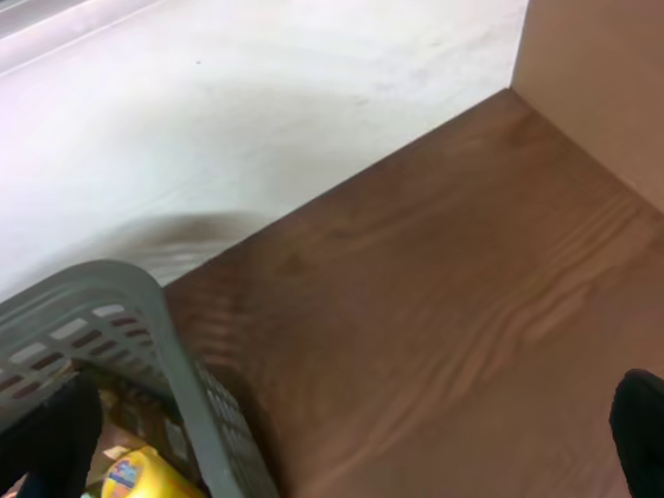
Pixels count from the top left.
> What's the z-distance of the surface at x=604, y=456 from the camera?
0.466 meters.
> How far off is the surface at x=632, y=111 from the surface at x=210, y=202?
0.557 meters.
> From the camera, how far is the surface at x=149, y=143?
0.503 meters.
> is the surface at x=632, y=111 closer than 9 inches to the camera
No.
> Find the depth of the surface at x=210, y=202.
0.611 meters.
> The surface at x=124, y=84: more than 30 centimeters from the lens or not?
Yes.
